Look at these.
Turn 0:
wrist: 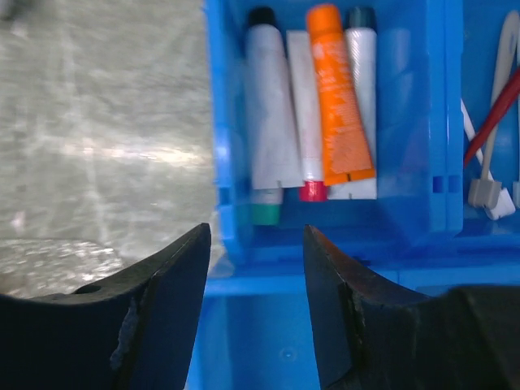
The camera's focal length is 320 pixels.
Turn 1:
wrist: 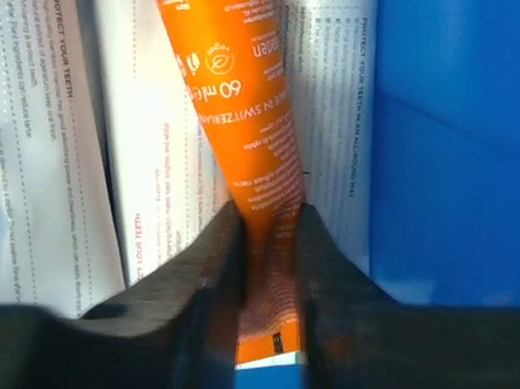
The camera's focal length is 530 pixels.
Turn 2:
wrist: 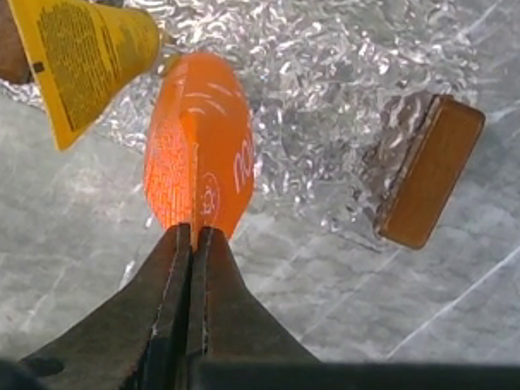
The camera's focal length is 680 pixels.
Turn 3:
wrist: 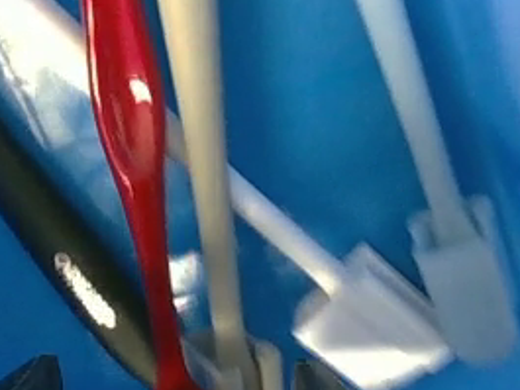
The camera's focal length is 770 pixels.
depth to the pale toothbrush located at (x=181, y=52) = 0.136 meters.
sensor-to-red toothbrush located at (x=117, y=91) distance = 0.140 meters.
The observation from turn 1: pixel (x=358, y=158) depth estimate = 0.157 meters.
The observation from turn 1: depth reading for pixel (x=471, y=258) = 0.116 meters.
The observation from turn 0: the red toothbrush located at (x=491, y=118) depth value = 0.288 meters.
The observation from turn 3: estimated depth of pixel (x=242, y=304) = 0.171 meters.
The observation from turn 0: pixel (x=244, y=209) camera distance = 0.250 meters.
